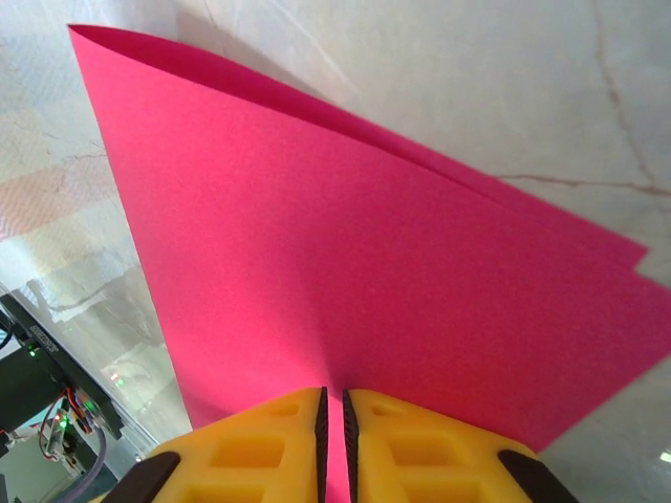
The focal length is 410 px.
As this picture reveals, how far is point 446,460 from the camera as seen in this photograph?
0.069 m

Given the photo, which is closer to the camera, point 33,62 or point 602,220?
point 602,220

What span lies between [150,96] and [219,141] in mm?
16

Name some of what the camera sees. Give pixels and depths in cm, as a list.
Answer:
- paper [346,241]: 6.6 cm

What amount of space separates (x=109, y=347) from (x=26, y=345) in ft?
0.754

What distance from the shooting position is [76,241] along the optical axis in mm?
173

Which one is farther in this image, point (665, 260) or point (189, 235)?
point (189, 235)

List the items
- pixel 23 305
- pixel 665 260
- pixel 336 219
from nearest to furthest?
1. pixel 665 260
2. pixel 336 219
3. pixel 23 305

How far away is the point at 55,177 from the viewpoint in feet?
0.485

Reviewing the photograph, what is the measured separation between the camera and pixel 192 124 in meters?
0.071

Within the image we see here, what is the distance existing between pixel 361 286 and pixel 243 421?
0.032 meters

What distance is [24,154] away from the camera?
15.8 cm

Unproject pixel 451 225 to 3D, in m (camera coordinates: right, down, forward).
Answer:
(0.016, -0.004, 0.054)

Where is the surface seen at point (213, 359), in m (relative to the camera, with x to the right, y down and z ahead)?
(-0.036, 0.033, 0.126)

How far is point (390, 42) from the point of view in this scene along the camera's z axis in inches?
1.89

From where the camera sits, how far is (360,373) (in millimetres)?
83

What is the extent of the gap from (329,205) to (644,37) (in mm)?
41

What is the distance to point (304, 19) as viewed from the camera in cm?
5.3
